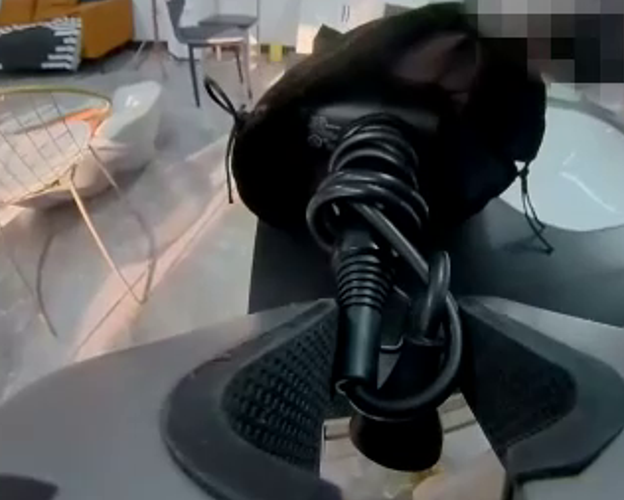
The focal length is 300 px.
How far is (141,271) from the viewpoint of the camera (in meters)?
1.068

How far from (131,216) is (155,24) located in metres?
1.710

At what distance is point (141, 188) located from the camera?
1287 mm

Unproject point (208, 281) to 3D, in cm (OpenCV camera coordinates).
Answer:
(-35.1, 11.4, 107.0)

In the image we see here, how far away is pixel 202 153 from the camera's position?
4.834ft

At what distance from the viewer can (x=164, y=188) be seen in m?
1.299

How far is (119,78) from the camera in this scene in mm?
1957

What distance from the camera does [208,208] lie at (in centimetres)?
126.0

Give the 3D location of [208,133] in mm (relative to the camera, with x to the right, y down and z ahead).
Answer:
(-595, -606, 1584)

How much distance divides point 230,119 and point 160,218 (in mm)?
801

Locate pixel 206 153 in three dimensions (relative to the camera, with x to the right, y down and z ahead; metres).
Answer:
(-0.548, -0.458, 1.475)

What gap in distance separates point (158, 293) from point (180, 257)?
14.9cm

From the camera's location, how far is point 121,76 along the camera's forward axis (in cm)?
197.0

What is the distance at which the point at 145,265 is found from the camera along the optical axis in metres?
1.084

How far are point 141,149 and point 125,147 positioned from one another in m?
0.130

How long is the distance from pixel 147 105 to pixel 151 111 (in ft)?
0.137

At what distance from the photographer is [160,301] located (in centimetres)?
101.7
